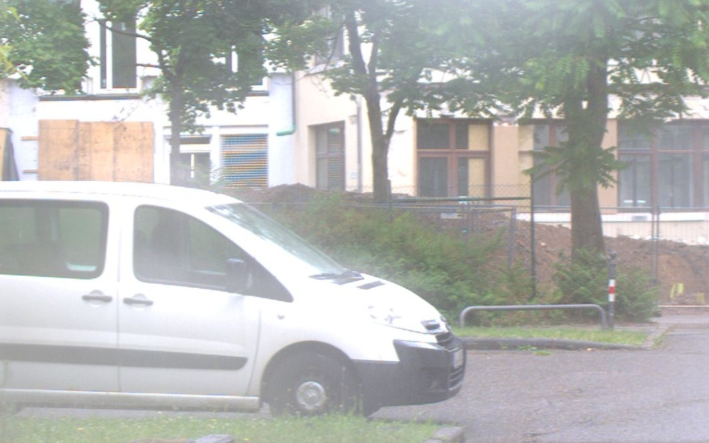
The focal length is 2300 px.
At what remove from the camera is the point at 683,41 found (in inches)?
1241

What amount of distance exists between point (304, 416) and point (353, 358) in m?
0.76

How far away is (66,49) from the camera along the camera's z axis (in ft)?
108

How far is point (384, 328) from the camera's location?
54.8 feet

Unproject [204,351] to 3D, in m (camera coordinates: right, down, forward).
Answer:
(-1.10, 0.95, 16.89)

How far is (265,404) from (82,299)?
1598 mm

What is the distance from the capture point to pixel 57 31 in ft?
109

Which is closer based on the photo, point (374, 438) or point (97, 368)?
point (374, 438)

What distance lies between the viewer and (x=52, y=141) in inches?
2679

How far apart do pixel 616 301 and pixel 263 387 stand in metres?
17.4

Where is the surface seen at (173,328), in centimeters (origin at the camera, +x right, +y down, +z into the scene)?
(-134, 79, 1695)

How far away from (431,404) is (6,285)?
3.32 meters

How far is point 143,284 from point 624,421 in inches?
153

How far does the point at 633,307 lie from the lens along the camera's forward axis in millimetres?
30925

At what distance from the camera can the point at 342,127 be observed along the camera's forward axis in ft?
214

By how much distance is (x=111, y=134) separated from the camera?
67.7 meters

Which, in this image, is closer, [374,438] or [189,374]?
[374,438]

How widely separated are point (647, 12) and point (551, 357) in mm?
8945

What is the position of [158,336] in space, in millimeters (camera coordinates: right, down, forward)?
(-1453, 848, 16983)

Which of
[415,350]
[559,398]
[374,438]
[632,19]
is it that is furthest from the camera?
[632,19]

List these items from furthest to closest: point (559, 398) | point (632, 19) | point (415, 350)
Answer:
point (632, 19), point (559, 398), point (415, 350)

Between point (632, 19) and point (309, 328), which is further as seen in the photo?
point (632, 19)

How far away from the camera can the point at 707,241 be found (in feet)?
209
